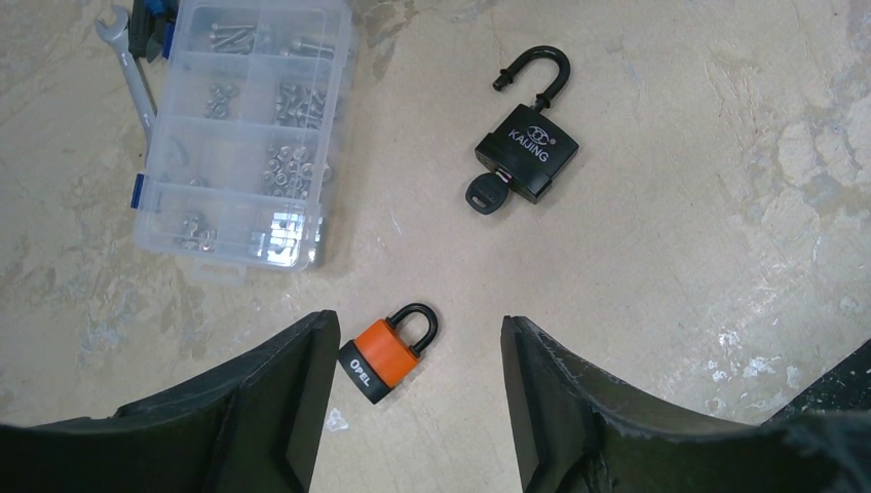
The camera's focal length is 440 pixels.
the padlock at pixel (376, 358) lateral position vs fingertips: left by 1.5in
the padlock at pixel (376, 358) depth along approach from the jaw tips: 2.6in
